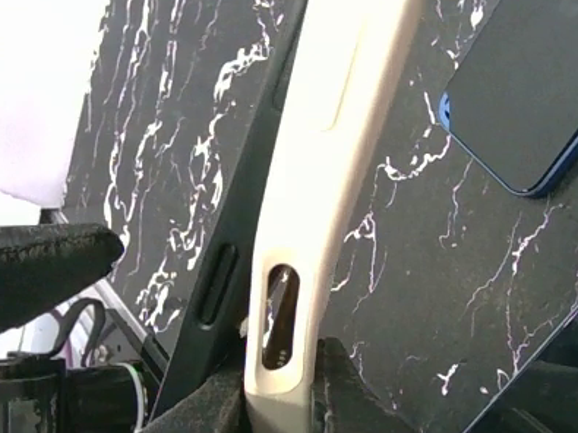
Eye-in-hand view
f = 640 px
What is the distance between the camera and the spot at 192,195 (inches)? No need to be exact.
Close to 19 inches.
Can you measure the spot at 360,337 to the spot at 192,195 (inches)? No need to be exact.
Close to 8 inches.
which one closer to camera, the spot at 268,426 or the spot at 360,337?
The spot at 268,426, by the look of it.
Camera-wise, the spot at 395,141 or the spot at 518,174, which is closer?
The spot at 518,174 is closer.
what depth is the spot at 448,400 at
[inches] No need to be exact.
Depth: 11 inches.
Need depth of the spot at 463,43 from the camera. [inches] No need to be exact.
I'd estimate 12 inches.
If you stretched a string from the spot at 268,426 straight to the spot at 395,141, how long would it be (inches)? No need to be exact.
I get 9 inches.
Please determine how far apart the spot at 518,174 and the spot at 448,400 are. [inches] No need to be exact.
Estimated: 4 inches.
